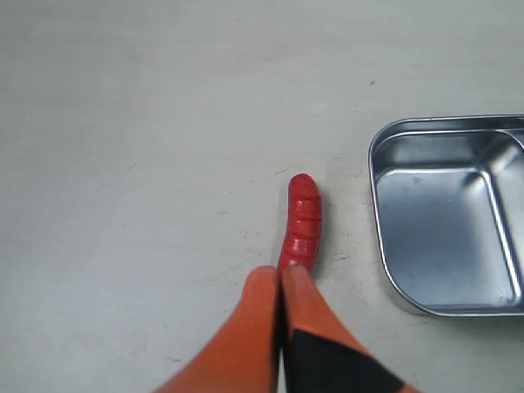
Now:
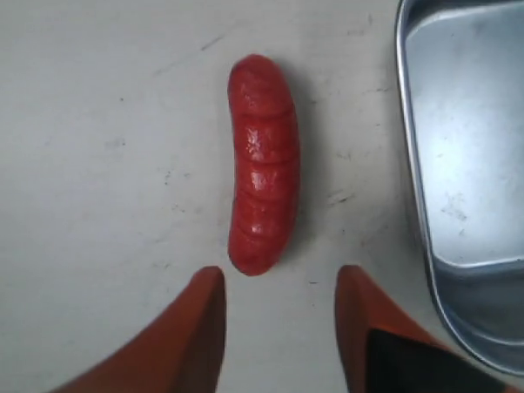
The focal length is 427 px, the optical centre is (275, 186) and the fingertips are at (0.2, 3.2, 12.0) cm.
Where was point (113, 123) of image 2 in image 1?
[222, 202]
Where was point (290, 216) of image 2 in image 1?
[314, 251]
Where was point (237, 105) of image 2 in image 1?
[293, 191]
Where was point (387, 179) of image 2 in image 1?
[369, 250]
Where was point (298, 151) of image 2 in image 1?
[321, 222]
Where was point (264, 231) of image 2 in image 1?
[300, 251]
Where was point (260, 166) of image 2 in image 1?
[302, 219]
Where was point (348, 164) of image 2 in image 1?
[347, 239]
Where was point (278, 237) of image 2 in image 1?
[307, 258]
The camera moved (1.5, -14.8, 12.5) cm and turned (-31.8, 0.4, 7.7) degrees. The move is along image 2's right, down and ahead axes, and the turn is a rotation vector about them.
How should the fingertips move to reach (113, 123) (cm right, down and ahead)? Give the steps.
In image 1: (222, 202)
Lens distortion: small
Without the rotation = (222, 202) rotated by (31.8, -0.4, -7.7) degrees = (196, -47)
Shift in y = -47 − 123 = -170 px
Pixels from centre = -47 − 186 = -233 px
Depth = (focal length × move down − pixels from centre × move ahead) ÷ shift = (427 × (-14.8) − (-233) × 12.5) ÷ (-170) = (-6319.6 − (-2912.5)) ÷ (-170) = -3407.1 ÷ (-170) = 20.0 cm
Right of the camera = (x − centre x) × depth ÷ focal length = (113 − 275) × 20.0 ÷ 427 = -7.6 cm
Down from the camera = (y − centre y) × depth ÷ focal length = (123 − 186) × 20.0 ÷ 427 = -3.0 cm
From the fingertips = (right, down, depth) − fingertips = (-7.6, -3.0, 20.0) − (0.2, 3.2, 12.0) = (-7.8, -6.2, 8.0) cm
Is that point where the fingertips would close? no
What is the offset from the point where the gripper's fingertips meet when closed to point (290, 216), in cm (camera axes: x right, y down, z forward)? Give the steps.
In image 1: (314, 251)
Lens distortion: small
Without the rotation = (314, 251) rotated by (31.8, -0.4, -7.7) degrees = (306, -2)
Shift in y = -2 − 216 = -218 px
Pixels from centre = -2 − 186 = -188 px
Depth = (focal length × move down − pixels from centre × move ahead) ÷ shift = (427 × (-14.8) − (-188) × 12.5) ÷ (-218) = (-6319.6 − (-2350)) ÷ (-218) = -3969.6 ÷ (-218) = 18.2 cm
Right of the camera = (x − centre x) × depth ÷ focal length = (290 − 275) × 18.2 ÷ 427 = 0.6 cm
Down from the camera = (y − centre y) × depth ÷ focal length = (216 − 186) × 18.2 ÷ 427 = 1.3 cm
From the fingertips = (right, down, depth) − fingertips = (0.6, 1.3, 18.2) − (0.2, 3.2, 12.0) = (0.4, -1.9, 6.2) cm
Is that point where the fingertips would close? no
